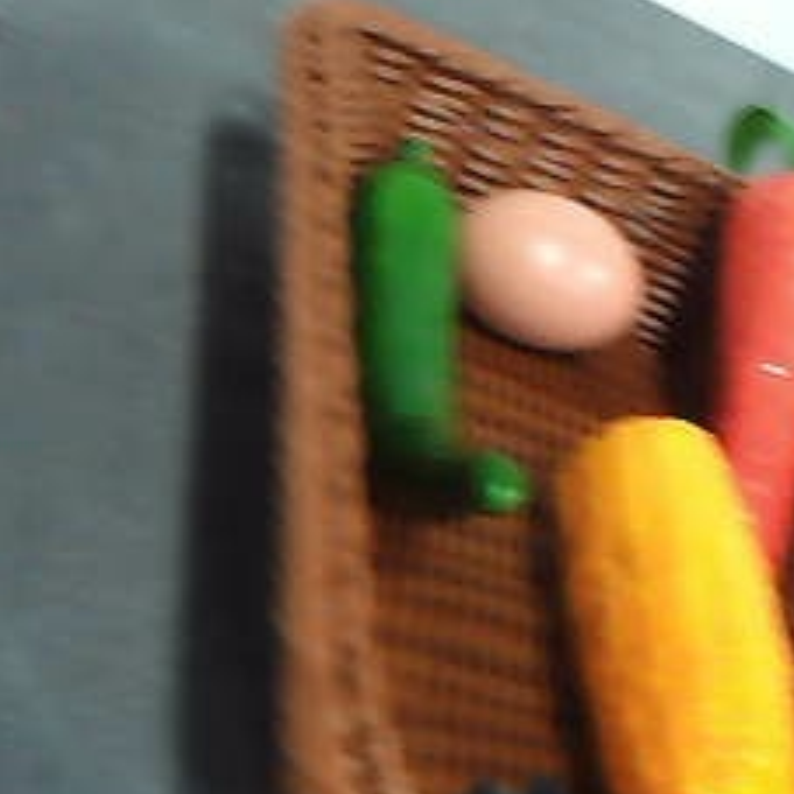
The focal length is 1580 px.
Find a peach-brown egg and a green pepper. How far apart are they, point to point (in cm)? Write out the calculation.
Peach-brown egg: at (550, 271), depth ~ 44.4 cm
Green pepper: at (410, 320), depth ~ 39.7 cm
Offset across the image ~ 4.0 cm
Depth offset = 44.4 - 39.7 = 4.7 cm
Straight-line distance = sqrt(offset across the image**2 + depth offset**2) = sqrt(4.0**2 + 4.7**2) = 6.2 cm
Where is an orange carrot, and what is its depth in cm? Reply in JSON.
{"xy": [788, 337], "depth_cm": 45.2}
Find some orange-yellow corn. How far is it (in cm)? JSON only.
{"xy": [683, 655], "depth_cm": 33.4}
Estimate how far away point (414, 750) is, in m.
0.33
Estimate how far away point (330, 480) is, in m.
0.30
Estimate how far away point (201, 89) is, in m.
0.51
